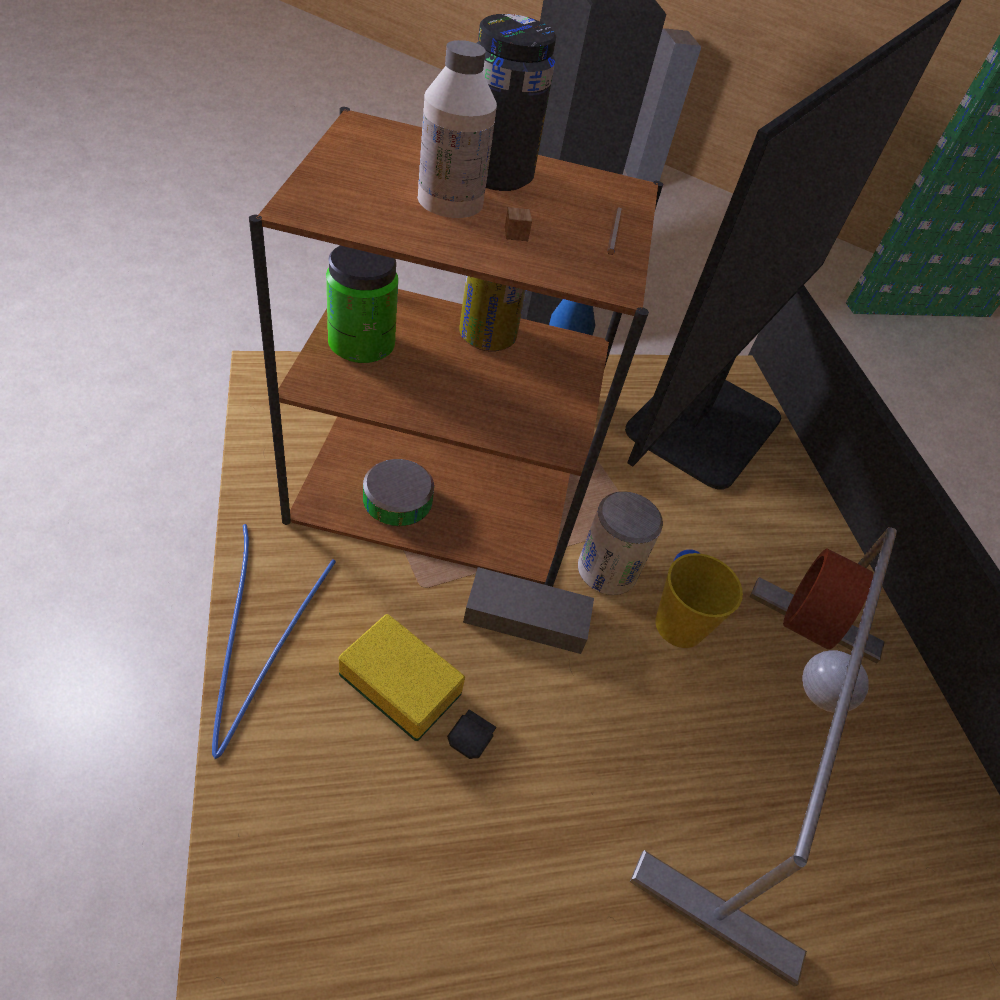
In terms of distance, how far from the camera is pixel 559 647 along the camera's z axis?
2.817ft

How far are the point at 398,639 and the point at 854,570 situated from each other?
0.467 metres

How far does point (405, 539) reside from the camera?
918mm

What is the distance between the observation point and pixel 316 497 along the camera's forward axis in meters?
0.939

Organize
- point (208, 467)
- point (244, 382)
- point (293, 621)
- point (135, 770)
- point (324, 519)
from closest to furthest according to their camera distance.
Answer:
point (293, 621), point (324, 519), point (244, 382), point (135, 770), point (208, 467)

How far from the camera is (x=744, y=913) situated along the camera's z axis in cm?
69.7

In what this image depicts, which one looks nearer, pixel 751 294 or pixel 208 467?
pixel 751 294

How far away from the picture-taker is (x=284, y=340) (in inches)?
87.43

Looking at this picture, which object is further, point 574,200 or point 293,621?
point 293,621

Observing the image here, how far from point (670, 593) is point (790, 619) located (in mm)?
123

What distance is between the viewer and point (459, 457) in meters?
1.017

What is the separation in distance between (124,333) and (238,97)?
1.545 m

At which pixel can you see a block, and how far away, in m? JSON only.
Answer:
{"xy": [518, 224], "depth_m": 0.646}

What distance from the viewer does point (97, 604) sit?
5.256ft

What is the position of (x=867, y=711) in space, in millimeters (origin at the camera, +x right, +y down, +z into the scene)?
(411, 237, 865)

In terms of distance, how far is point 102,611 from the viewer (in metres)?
1.594

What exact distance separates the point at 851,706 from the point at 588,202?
1.707ft

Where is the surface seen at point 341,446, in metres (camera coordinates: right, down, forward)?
(-0.205, -0.069, 0.999)
